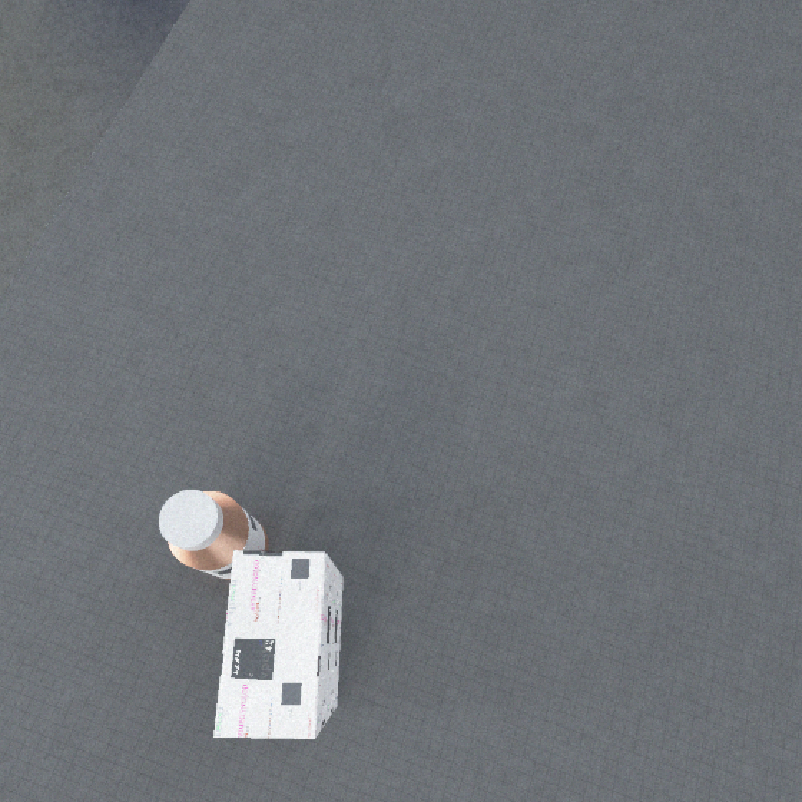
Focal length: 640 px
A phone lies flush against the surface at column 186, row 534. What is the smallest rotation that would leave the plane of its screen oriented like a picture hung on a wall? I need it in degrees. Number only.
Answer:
90
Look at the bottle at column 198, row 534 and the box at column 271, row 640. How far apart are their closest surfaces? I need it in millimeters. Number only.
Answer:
14
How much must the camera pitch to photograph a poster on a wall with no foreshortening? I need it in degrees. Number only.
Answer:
70
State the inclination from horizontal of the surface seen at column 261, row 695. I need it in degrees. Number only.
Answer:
0
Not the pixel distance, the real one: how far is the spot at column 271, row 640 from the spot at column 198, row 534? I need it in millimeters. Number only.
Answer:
72
